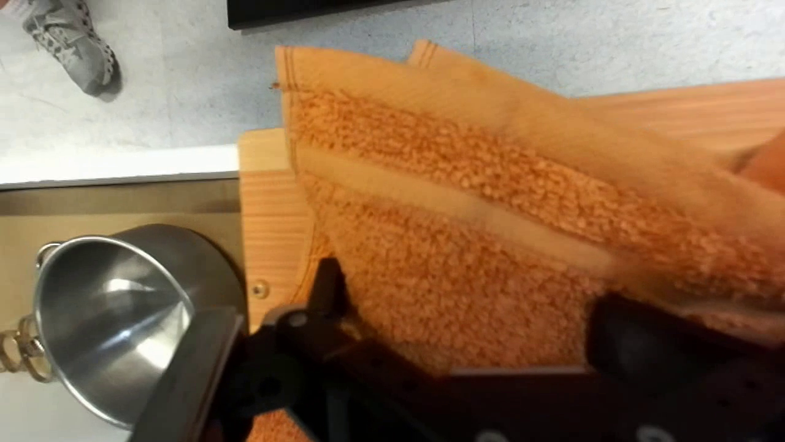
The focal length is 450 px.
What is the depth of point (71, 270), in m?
0.28
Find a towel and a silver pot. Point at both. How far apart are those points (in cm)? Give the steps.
Towel: at (598, 188), depth ≈ 11.9 cm
Silver pot: at (126, 283), depth ≈ 30.2 cm
Difference across the image ≈ 23.7 cm
Depth difference = 30.2 - 11.9 = 18.3 cm
Distance = √(difference across the image² + depth difference²) = √(23.7² + 18.3²) = 29.9 cm
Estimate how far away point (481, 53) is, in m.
0.71
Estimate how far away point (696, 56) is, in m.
0.62
